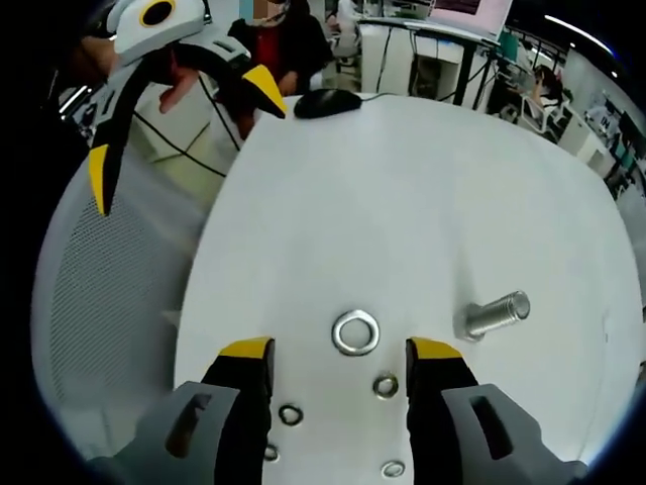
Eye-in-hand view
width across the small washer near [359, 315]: 3.4 centimeters
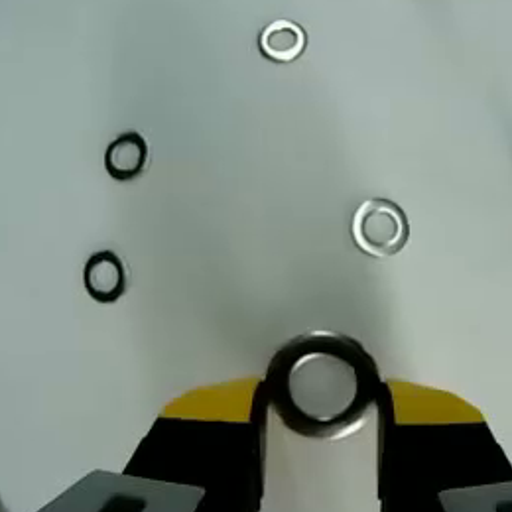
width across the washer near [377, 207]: 1.9 centimeters
